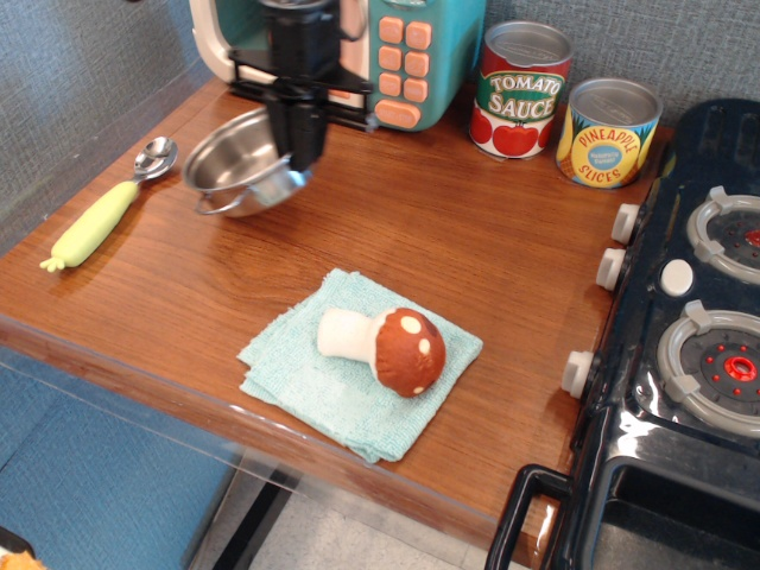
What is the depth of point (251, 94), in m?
0.469
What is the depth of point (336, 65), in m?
0.454
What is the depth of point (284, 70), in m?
0.439
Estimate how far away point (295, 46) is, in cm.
42.6
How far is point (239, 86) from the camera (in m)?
0.470
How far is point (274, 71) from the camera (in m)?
0.442
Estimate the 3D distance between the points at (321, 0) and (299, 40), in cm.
2.6
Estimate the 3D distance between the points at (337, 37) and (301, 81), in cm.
3.9
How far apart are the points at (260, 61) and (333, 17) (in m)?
0.055
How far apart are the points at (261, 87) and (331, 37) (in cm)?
5.8
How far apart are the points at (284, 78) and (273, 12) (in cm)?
3.9
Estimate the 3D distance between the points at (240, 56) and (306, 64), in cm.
5.6
